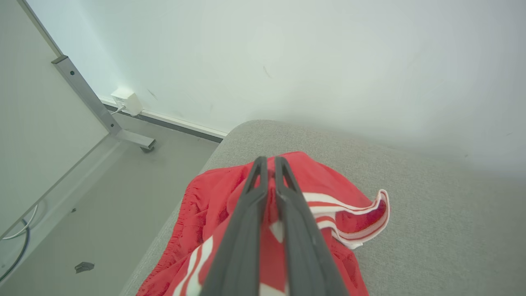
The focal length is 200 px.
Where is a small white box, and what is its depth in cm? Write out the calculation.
Position in the image: (128, 100)
Edge pixels: (119, 88), (134, 115)
Apparent size = √((134 - 119)² + (115 - 88)²) = 31 px
Real size ≈ 11.2 cm
Distance = focal length · real size / apparent size = 200 · 11.2 / 31 = 72.3 cm
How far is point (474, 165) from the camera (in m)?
0.499
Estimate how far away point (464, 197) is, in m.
0.320
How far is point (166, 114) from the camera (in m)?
0.747
